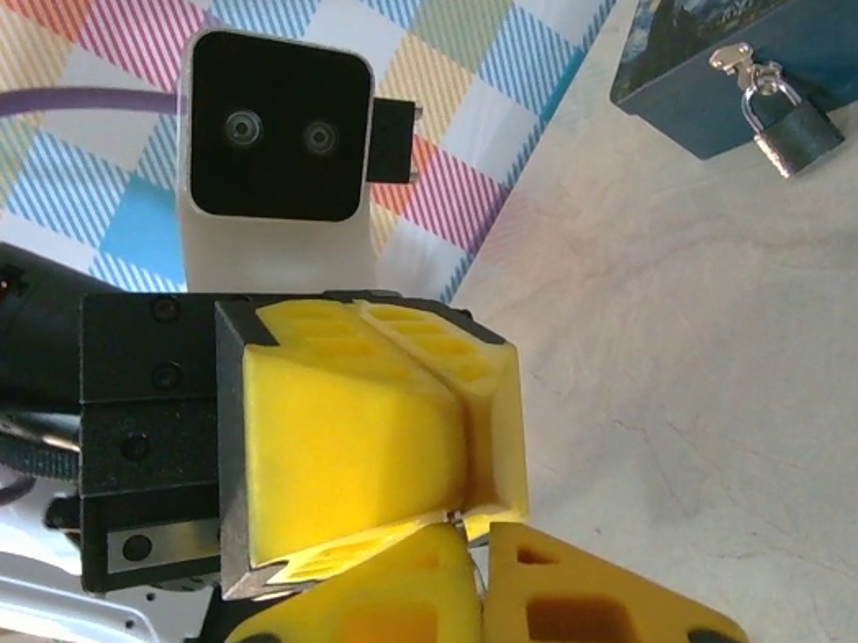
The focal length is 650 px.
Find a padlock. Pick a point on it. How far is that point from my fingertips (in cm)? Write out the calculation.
Where the fingertips would meet: at (480, 562), depth ≈ 9.3 cm
Padlock: at (803, 136), depth ≈ 31.2 cm
Forward = object depth − fingertip depth = 31.2 − 9.3 = 21.9 cm
Right of the fingertips ≈ 16.1 cm
Down from the fingertips ≈ -12.5 cm
Straight-line distance = √(forward² + right² + down²) = √(21.9² + 16.1² + (-12.5)²) = 29.9 cm
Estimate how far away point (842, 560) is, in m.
0.23
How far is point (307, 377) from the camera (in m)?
0.09
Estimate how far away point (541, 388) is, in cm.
46.4
